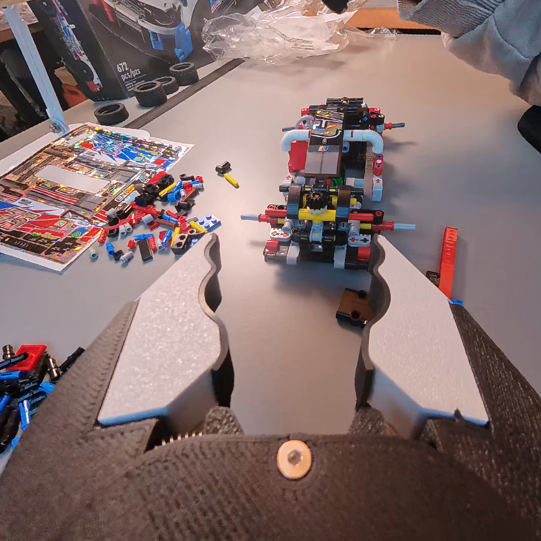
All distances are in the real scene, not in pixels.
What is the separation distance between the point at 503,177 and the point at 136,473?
1.067ft

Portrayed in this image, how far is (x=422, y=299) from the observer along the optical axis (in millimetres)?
88

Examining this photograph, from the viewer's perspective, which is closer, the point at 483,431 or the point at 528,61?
the point at 483,431

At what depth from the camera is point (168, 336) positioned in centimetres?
8.2

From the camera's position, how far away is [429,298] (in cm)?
8.8

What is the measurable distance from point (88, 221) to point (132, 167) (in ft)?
0.286

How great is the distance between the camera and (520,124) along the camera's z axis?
275mm

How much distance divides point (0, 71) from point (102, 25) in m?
1.671

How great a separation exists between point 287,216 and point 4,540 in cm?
16.8

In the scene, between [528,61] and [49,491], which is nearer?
[49,491]

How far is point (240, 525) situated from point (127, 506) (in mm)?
18

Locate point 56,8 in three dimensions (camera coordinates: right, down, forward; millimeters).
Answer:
(-280, -350, 401)

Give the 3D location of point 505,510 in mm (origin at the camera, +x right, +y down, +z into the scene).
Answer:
(37, 37, 42)

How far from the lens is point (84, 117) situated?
457 mm

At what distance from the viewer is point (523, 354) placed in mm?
152

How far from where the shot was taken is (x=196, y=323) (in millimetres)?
85

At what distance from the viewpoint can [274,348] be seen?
18.2cm

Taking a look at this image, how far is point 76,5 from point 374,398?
1.890 ft

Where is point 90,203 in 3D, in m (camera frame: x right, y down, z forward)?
(-0.177, -0.069, 0.306)

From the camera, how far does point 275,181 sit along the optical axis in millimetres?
290
